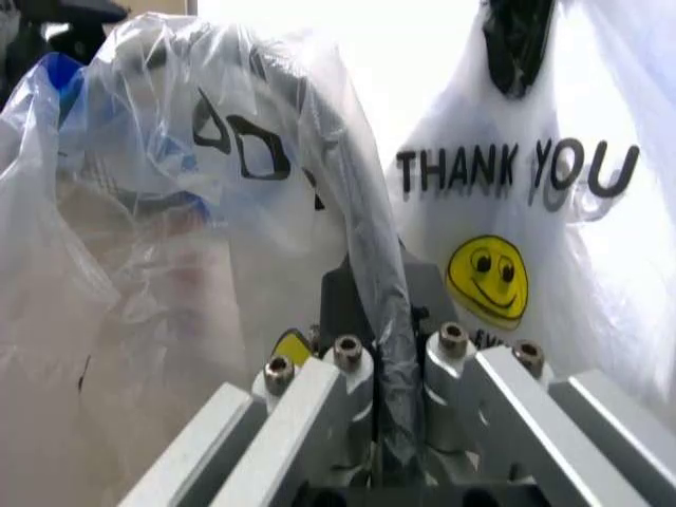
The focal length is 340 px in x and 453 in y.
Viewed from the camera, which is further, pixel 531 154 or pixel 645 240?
pixel 531 154

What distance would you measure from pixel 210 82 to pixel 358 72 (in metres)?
0.377

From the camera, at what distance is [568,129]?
258 mm

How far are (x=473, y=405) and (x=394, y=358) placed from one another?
0.078 ft

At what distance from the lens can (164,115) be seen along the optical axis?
14.3cm

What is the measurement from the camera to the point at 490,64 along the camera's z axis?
327 millimetres

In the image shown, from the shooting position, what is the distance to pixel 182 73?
0.136 metres

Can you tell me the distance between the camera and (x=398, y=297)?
0.104 meters

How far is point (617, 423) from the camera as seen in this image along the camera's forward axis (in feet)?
0.215

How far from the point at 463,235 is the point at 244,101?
0.298m

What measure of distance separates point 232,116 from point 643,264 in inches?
9.86

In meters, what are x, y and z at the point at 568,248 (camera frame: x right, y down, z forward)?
(0.171, -0.006, 0.251)

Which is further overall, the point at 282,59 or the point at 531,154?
the point at 531,154

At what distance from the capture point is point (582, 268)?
0.239 m

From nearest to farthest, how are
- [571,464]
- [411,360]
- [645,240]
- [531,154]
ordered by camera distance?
[571,464] < [411,360] < [645,240] < [531,154]

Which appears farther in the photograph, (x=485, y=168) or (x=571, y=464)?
(x=485, y=168)

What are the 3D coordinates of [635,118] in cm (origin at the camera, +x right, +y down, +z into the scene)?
(20.3, -7.2, 23.0)

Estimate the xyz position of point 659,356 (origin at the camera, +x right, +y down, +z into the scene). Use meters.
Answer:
(0.194, 0.044, 0.204)

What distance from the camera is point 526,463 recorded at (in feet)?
0.218

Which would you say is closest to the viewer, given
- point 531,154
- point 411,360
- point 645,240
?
point 411,360

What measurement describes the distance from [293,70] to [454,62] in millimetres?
264

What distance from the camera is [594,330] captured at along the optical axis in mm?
231

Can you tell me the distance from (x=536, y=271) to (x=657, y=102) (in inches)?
4.56
